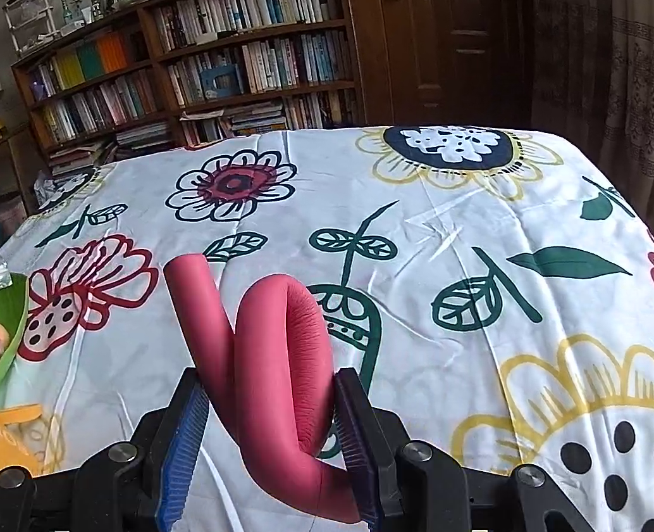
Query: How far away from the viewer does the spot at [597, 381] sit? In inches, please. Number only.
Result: 7.3
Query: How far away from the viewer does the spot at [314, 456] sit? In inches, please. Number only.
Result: 4.0
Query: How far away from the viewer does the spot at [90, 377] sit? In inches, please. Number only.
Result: 8.8
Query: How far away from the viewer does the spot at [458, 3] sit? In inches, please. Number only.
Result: 52.5
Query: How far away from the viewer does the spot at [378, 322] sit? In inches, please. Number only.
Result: 9.6
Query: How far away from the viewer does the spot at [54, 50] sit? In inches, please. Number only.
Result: 51.0
